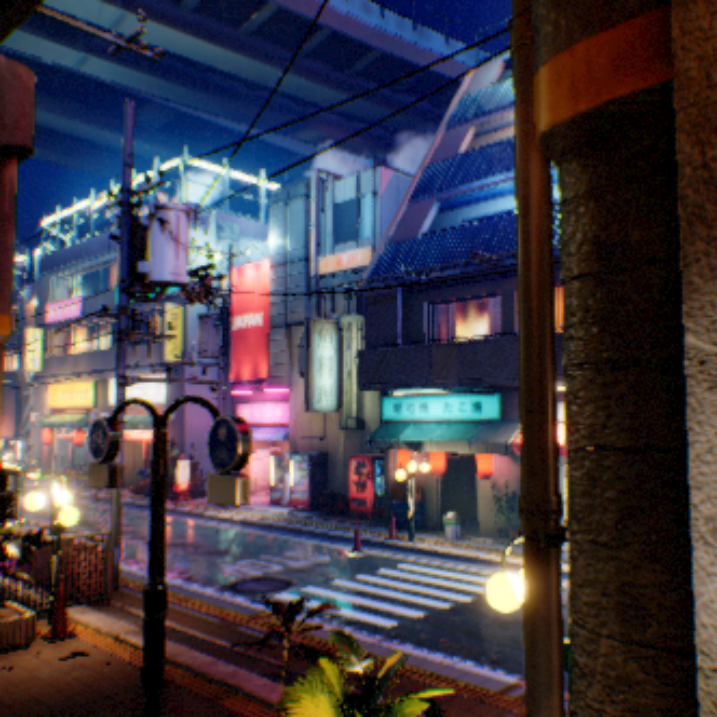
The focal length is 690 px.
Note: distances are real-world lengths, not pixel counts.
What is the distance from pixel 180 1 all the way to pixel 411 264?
24.2 meters

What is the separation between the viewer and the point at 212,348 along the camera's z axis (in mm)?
25597

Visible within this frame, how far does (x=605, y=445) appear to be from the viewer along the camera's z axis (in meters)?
3.01

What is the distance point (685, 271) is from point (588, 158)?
961 millimetres

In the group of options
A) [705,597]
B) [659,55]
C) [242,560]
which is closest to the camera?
[705,597]

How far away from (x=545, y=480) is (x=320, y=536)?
17.9 metres

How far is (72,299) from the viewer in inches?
1500

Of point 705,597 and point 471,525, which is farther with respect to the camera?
point 471,525

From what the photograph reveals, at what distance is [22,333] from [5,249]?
41417 mm

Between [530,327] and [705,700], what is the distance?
1.94m

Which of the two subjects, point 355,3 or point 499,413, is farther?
point 355,3

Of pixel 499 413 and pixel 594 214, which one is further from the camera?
pixel 499 413

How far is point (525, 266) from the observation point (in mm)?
3719

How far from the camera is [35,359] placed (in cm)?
4041

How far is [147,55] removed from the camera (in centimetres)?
1199

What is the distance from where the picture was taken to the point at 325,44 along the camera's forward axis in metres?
39.9

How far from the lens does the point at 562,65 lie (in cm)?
324

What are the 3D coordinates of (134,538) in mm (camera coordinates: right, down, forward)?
(-6574, 5355, 20998)

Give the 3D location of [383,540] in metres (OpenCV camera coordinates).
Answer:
(0.75, 4.99, 18.98)

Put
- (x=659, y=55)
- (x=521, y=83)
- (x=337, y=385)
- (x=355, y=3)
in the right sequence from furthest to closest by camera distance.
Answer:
1. (x=355, y=3)
2. (x=337, y=385)
3. (x=521, y=83)
4. (x=659, y=55)

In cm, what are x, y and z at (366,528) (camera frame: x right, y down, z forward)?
(31, 516, 2116)

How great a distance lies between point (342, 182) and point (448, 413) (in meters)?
11.1

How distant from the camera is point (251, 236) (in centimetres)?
3354
